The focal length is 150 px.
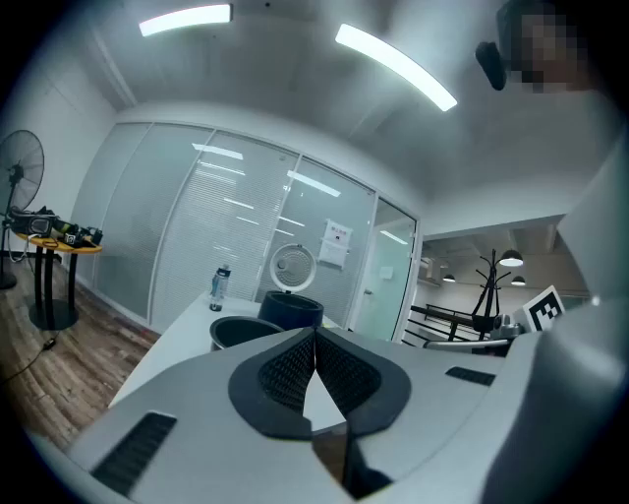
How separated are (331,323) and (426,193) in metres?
2.788

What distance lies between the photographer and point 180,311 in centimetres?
113.3

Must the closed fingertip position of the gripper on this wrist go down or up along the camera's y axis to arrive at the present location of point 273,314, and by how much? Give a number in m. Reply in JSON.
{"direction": "down", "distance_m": 0.176}

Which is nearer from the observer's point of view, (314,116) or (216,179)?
(216,179)

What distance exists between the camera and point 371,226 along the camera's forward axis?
1.794 metres

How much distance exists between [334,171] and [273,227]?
1039mm

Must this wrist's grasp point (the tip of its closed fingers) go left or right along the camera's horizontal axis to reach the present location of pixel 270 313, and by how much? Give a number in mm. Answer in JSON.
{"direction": "left", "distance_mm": 172}

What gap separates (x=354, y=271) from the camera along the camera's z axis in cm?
172.9

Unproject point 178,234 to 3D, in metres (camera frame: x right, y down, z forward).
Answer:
(-1.339, -0.191, 1.171)

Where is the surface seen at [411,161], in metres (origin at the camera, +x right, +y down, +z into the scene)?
(1.692, -1.597, 2.067)

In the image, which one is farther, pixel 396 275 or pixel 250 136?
pixel 396 275

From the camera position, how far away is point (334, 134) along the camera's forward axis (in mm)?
1723

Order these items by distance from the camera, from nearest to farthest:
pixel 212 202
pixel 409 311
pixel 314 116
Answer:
1. pixel 212 202
2. pixel 314 116
3. pixel 409 311

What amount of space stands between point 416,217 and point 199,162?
3069 mm

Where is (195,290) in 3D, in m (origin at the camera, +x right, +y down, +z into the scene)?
(-1.151, 0.359, 1.202)

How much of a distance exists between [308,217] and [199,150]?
4.910ft

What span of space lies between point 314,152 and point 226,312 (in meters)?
1.900

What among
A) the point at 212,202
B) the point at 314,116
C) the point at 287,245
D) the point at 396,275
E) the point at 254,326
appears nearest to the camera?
the point at 254,326

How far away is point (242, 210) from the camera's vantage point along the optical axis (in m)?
1.374

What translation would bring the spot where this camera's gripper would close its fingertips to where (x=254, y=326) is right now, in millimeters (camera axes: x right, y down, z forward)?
(-204, 186, 335)

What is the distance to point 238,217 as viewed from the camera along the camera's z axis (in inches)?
53.56

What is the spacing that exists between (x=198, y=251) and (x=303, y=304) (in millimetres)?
1200

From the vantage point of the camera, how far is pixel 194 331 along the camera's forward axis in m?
0.448

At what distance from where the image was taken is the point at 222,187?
1.316 metres

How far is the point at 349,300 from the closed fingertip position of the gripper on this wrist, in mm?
1723

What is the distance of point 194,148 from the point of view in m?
1.207

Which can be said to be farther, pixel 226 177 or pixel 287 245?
pixel 226 177
